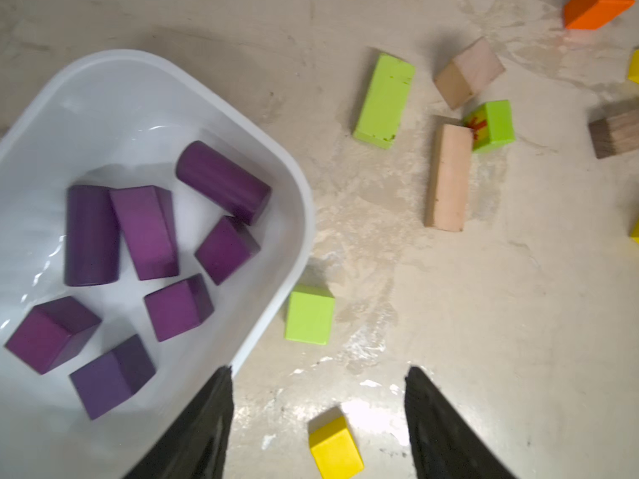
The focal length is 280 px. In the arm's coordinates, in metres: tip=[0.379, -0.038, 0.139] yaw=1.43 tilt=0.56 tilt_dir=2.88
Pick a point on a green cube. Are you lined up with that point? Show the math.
Green cube: pixel (308, 315)
Where the gripper would land: (310, 314)
Offset right in the picture ≈ -0.001 m
Offset up in the picture ≈ -0.001 m
Picture right, in the arm's axes = (cos(yaw), sin(yaw)) = (cos(1.43), sin(1.43)) = (0.140, 0.990)
Picture up, in the arm's axes = (-sin(yaw), cos(yaw)) = (-0.990, 0.140)
Move = offset right * picture right + offset up * picture up = -0.001 * (0.140, 0.990) + (-0.001) * (-0.990, 0.140) = (0.001, -0.001) m
Target = tip + move = (0.379, -0.038) + (0.001, -0.001) = (0.380, -0.039) m
Distance to move = sqrt(0.001^2 + (-0.001)^2) = 0.001 m
Lined up (within 0.02 m)? 0.001 < 0.02, so yes
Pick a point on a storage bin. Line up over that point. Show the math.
Storage bin: pixel (103, 62)
Where the gripper would land: (310, 314)
Offset right in the picture ≈ -0.108 m
Offset up in the picture ≈ 0.131 m
Picture right, in the arm's axes = (cos(yaw), sin(yaw)) = (cos(1.43), sin(1.43)) = (0.140, 0.990)
Picture up, in the arm's axes = (-sin(yaw), cos(yaw)) = (-0.990, 0.140)
Move = offset right * picture right + offset up * picture up = -0.108 * (0.140, 0.990) + 0.131 * (-0.990, 0.140) = (-0.145, -0.089) m
Target = tip + move = (0.379, -0.038) + (-0.145, -0.089) = (0.234, -0.127) m
Distance to move = sqrt((-0.145)^2 + (-0.089)^2) = 0.170 m
Already lined up (within 0.02 m)? 0.170 >= 0.02, so no
